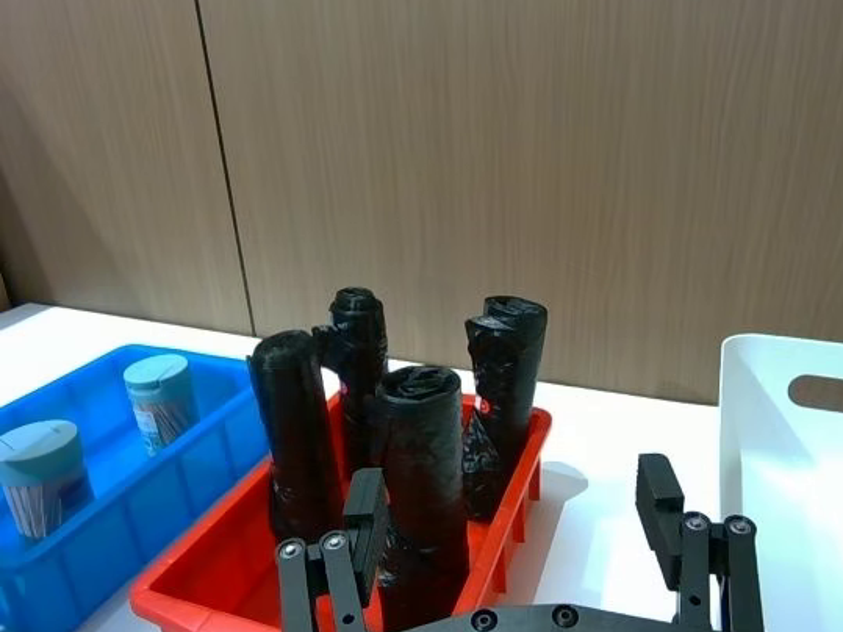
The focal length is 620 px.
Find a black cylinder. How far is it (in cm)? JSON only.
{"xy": [304, 506], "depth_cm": 39.5}
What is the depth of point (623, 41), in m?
0.52
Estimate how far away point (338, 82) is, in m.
0.61
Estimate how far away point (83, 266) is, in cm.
81.3
